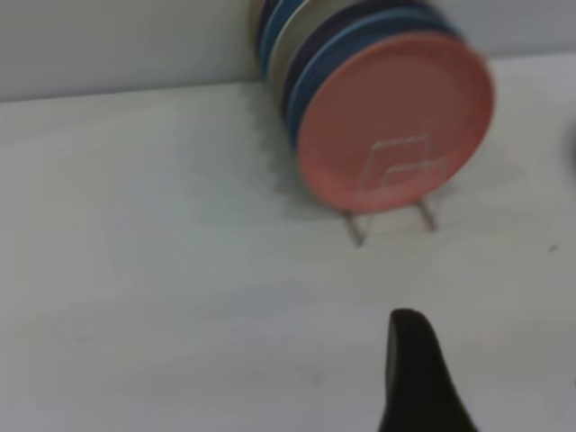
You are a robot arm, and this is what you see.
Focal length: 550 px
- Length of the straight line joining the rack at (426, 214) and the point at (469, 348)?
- approximately 6.3 inches
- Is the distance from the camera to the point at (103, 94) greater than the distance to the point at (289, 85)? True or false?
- true
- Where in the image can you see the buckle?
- The camera can't see the buckle from here.
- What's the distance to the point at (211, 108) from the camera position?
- approximately 27.9 inches
